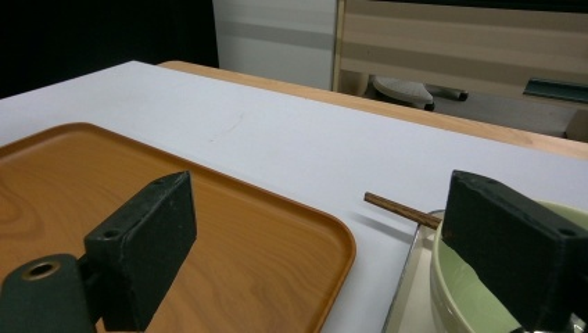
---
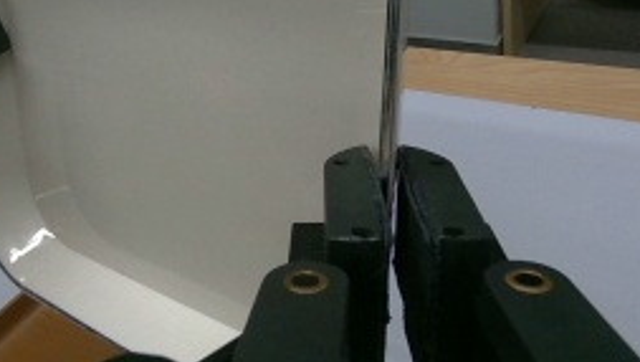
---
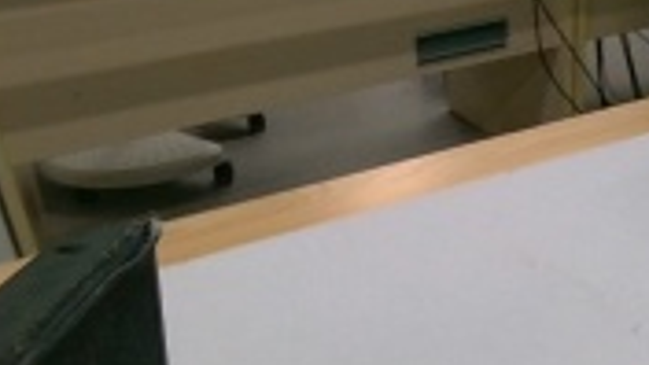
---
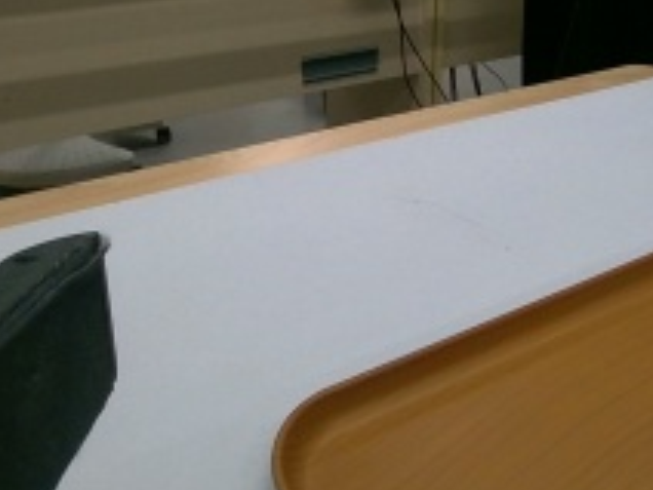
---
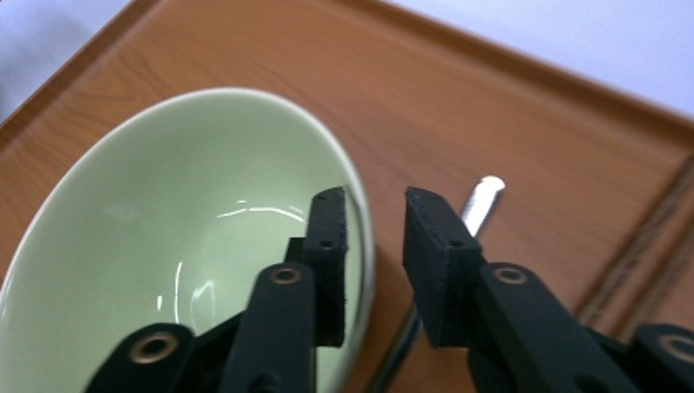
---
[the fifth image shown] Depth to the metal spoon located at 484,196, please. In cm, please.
That's 15.2 centimeters.
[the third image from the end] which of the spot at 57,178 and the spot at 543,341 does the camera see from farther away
It's the spot at 57,178.
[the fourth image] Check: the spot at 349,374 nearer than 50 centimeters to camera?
Yes.
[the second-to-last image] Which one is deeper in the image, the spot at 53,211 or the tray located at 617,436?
The more distant is the spot at 53,211.
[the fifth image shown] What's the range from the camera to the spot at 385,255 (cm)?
Roughly 15.2 centimeters.
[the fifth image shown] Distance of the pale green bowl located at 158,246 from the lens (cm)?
I'd say 16.7 centimeters.
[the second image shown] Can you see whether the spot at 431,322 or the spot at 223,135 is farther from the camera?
I think the spot at 223,135.
